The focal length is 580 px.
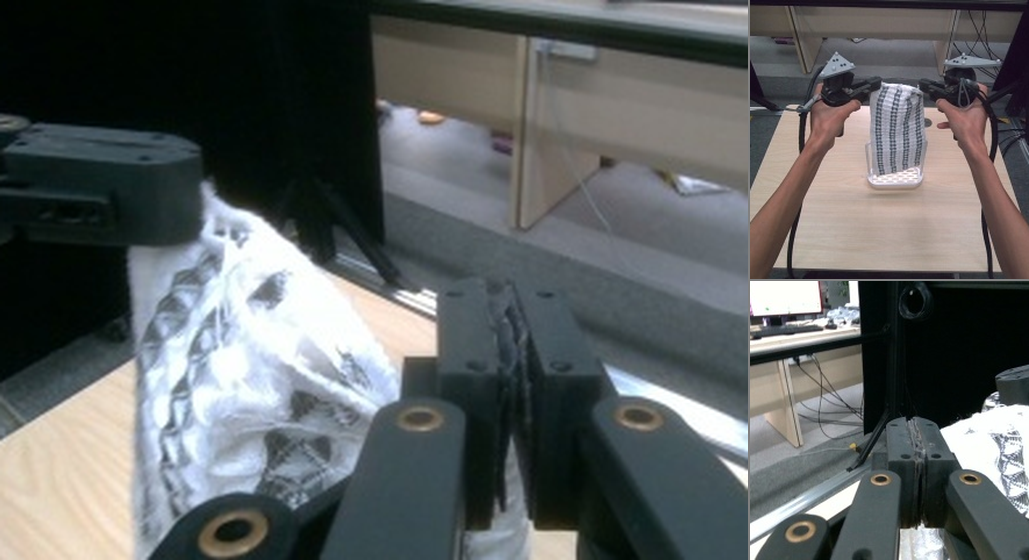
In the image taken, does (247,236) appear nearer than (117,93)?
Yes

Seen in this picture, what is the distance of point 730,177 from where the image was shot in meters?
1.33

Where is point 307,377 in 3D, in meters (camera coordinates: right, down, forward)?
(-0.013, 0.020, 0.119)

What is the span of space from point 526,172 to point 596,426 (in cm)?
174.8

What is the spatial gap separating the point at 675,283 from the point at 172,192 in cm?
166.3

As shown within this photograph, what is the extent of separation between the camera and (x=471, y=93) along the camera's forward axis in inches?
68.76

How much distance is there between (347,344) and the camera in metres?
0.13

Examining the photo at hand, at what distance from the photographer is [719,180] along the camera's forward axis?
4.444ft

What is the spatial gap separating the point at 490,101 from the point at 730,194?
0.95 metres

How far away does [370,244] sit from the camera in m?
1.59

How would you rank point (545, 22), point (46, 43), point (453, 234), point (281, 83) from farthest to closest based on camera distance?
point (453, 234) > point (281, 83) > point (46, 43) > point (545, 22)

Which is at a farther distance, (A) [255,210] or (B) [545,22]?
(A) [255,210]

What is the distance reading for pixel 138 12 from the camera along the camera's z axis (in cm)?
114.9

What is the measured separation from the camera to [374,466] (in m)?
0.06

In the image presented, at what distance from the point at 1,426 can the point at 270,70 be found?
1.03m

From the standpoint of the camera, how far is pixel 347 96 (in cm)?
141.1

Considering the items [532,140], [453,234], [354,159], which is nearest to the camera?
[354,159]

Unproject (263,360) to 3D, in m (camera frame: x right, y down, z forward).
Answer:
(-0.023, 0.017, 0.122)

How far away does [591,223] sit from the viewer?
71.69 inches

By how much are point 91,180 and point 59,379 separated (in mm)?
1577

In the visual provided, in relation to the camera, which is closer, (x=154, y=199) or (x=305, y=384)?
(x=305, y=384)

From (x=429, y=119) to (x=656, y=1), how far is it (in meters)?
1.38

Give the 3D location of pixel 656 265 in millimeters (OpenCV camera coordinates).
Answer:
(837, -43, 1612)
